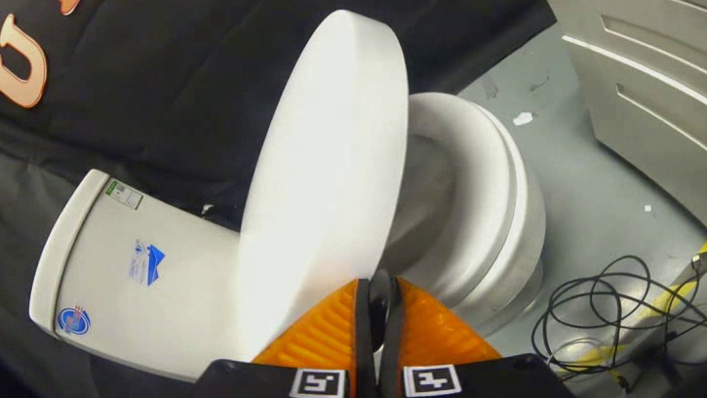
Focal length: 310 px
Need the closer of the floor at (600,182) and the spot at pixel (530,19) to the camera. floor at (600,182)
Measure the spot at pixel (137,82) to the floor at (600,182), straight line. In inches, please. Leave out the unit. 53.4
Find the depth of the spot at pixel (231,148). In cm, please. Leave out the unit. 115.2
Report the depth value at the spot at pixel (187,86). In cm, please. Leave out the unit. 89.3
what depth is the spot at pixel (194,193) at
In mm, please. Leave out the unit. 1271
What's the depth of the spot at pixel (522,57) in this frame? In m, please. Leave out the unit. 0.884
